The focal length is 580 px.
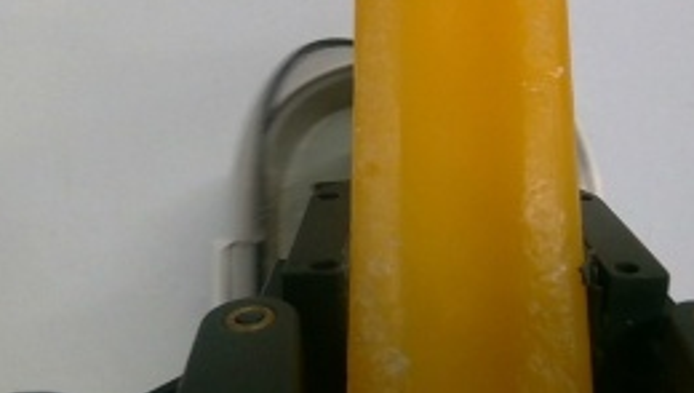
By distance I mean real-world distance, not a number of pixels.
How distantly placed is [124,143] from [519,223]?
0.465 feet

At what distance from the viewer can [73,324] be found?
170mm

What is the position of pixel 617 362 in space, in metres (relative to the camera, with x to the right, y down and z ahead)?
(0.038, 0.023, 0.076)

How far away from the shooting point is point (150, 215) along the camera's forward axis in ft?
0.591

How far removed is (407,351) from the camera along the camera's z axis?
0.076 metres

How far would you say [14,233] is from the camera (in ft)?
0.578

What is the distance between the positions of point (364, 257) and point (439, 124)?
0.022 m

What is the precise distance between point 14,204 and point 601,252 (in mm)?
165

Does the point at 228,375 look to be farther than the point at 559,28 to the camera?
No

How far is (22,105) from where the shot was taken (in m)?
0.187

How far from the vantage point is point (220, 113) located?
191 mm

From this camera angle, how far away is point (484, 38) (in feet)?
0.285

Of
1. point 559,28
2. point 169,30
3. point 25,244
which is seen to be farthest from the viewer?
point 169,30

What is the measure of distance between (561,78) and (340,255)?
0.139 feet

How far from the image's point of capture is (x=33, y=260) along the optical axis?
174 mm

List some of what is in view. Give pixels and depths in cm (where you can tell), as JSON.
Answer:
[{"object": "orange block", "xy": [463, 191], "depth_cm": 8.1}, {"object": "dish", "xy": [294, 124]}]

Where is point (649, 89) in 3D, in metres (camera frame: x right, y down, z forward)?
(0.110, -0.039, 0.203)

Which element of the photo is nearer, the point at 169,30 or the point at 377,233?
the point at 377,233
